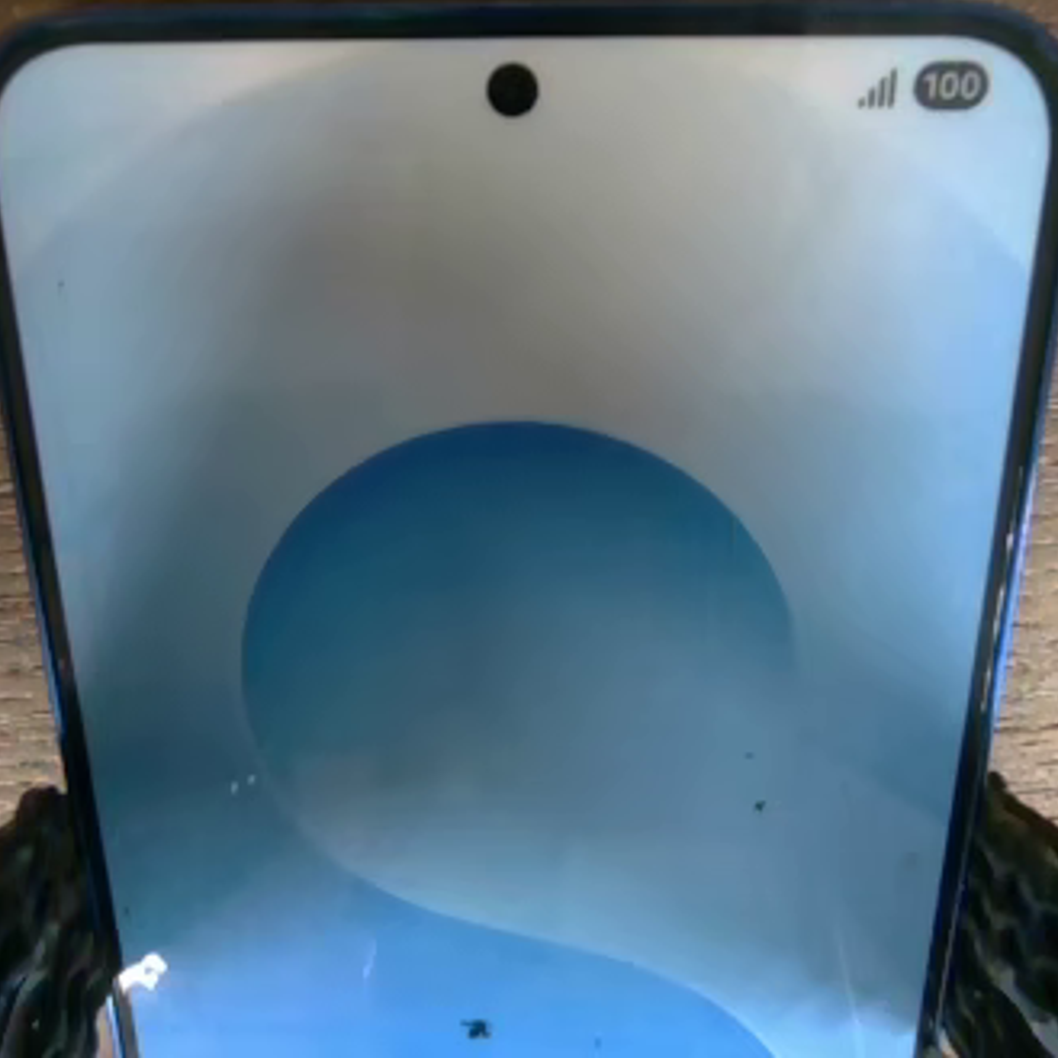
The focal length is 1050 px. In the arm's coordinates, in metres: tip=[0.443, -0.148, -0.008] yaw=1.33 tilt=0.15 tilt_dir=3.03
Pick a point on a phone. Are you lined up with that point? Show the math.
Phone: at (525, 307)
Going straight down, the gripper lands at: (522, 850)
Gap right in the picture: about 0.001 m
Gap up in the picture: about 0.052 m
Picture right, in the arm's axes = (cos(yaw), sin(yaw)) = (cos(1.33), sin(1.33)) = (0.238, 0.971)
Picture up, in the arm's axes = (-sin(yaw), cos(yaw)) = (-0.971, 0.238)
Move = gap right * picture right + gap up * picture up = 0.001 * (0.238, 0.971) + 0.052 * (-0.971, 0.238) = (-0.050, 0.013) m
Goal = tip + move = (0.443, -0.148) + (-0.050, 0.013) = (0.393, -0.135) m
Distance to move = sqrt((-0.050)^2 + 0.013^2) = 0.052 m
Lined up (within 0.02 m)? 0.052 >= 0.02, so no
